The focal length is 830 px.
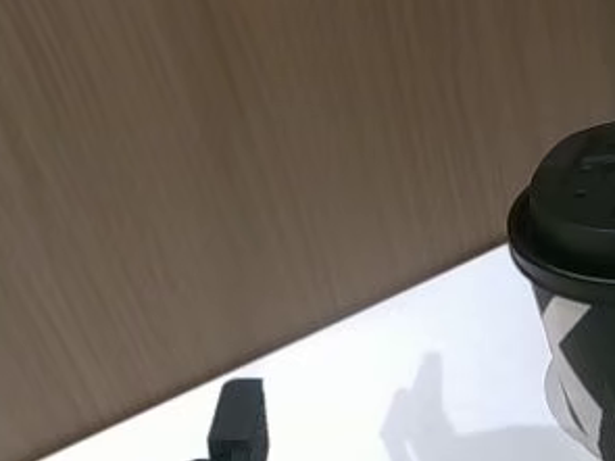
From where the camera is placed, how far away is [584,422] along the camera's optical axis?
28.2 cm

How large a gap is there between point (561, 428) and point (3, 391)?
0.23 metres

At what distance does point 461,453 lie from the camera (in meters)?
0.32

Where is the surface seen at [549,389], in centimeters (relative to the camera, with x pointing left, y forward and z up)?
(-10.0, 33.1, -6.6)

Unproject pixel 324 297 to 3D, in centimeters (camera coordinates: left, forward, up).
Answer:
(-0.9, 41.1, -3.3)

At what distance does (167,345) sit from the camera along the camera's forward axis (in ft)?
1.27

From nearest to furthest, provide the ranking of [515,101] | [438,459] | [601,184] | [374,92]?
[601,184], [438,459], [374,92], [515,101]

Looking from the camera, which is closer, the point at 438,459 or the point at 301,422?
the point at 438,459

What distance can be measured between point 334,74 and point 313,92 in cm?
1.3

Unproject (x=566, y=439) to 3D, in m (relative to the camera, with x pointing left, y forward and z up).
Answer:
(-0.100, 0.308, -0.081)

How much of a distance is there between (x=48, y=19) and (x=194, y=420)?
181mm

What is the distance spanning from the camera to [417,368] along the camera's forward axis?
14.57 inches

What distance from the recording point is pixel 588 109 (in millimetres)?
428

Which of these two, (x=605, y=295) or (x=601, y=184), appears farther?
(x=601, y=184)

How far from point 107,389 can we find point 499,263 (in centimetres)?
20.2

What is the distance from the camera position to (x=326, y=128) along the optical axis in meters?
0.38

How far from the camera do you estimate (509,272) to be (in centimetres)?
41.6

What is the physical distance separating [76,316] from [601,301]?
0.750 feet

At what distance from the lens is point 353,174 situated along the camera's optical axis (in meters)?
0.39

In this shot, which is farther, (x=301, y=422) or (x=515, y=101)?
(x=515, y=101)

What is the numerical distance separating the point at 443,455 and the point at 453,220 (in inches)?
5.54

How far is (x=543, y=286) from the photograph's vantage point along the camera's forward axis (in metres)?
0.25

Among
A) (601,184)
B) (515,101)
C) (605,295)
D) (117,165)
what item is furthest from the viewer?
(515,101)
